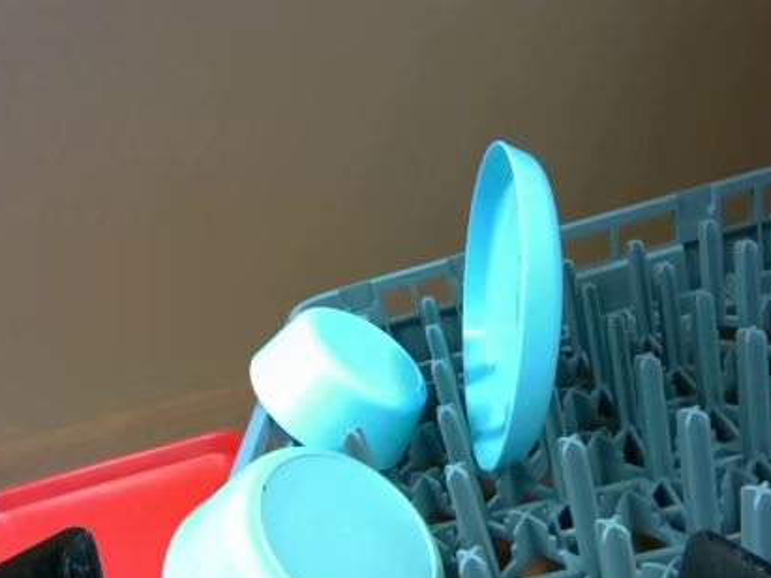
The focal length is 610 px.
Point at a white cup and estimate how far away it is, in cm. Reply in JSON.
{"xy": [302, 569], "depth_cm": 22.0}
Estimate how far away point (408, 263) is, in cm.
61.5
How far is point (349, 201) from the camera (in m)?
0.592
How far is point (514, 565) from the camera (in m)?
0.316
